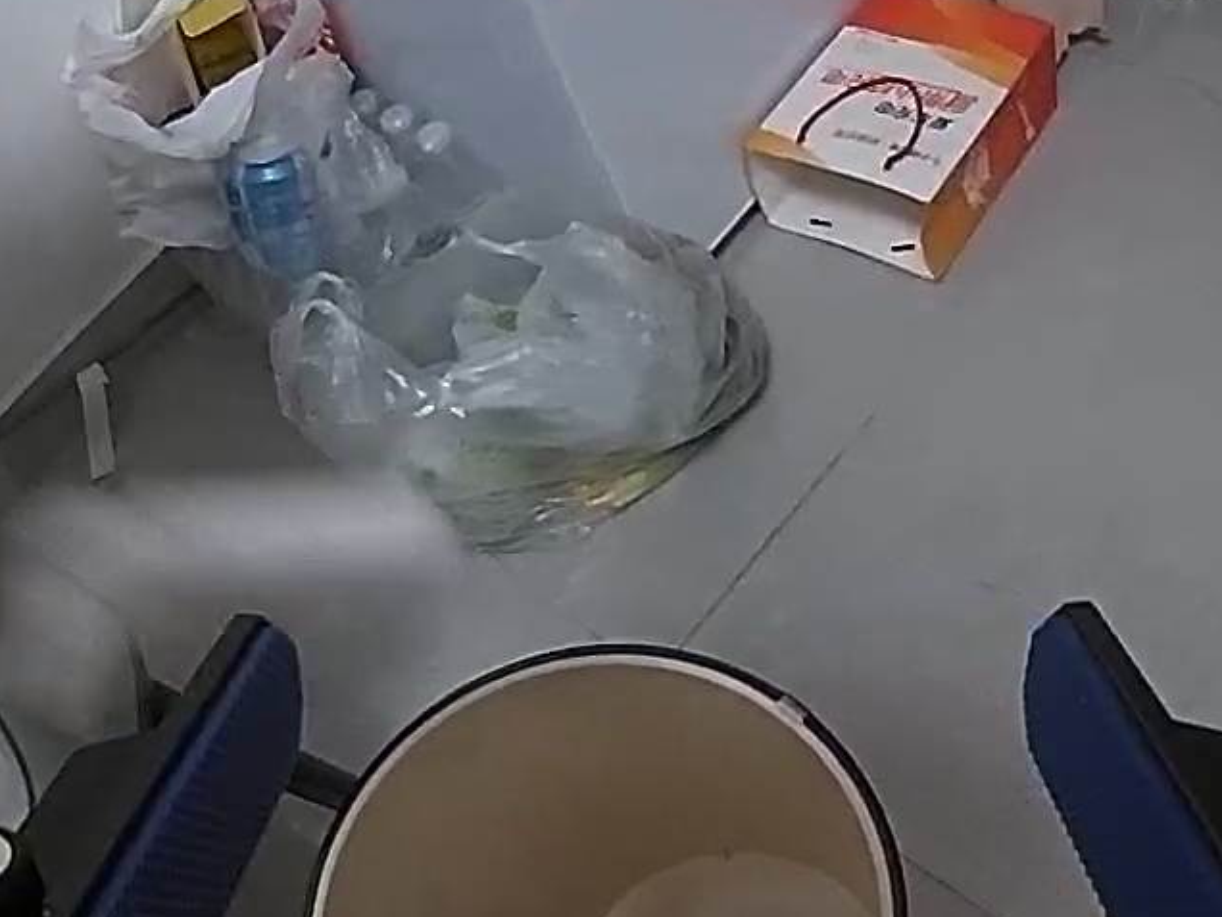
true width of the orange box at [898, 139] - 0.220 m.
